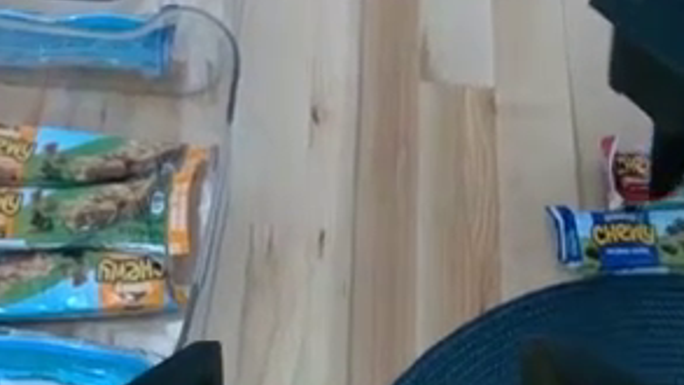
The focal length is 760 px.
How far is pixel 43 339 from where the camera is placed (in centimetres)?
34.0

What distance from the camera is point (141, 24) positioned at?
0.418 meters

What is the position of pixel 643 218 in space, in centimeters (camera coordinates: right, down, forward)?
(15.8, 1.4, 40.3)

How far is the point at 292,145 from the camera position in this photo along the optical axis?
42.4 centimetres

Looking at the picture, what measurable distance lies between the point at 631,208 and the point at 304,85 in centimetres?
19.2

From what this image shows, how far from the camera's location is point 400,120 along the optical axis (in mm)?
437

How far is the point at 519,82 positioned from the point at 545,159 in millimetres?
53

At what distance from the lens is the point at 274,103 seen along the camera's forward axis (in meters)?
0.436

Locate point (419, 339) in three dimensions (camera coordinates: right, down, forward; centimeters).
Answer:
(3.8, 7.4, 37.8)

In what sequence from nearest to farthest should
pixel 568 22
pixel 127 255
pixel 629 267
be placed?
pixel 127 255 < pixel 629 267 < pixel 568 22

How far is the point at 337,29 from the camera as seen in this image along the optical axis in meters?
0.463

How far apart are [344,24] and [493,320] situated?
20.0 cm

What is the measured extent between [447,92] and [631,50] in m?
0.162

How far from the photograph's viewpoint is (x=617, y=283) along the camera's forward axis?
39.7 centimetres

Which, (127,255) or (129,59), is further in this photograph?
(129,59)

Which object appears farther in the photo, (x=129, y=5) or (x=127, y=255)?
(x=129, y=5)

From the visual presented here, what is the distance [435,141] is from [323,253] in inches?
3.70

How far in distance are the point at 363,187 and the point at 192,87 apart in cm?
11.5

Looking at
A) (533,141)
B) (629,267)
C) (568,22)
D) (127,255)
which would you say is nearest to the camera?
(127,255)

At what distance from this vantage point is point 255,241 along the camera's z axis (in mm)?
395

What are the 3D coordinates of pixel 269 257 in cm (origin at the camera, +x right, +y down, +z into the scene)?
(-3.8, 3.4, 39.1)

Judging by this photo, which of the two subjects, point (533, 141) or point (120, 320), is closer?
point (120, 320)

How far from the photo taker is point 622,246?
394 millimetres
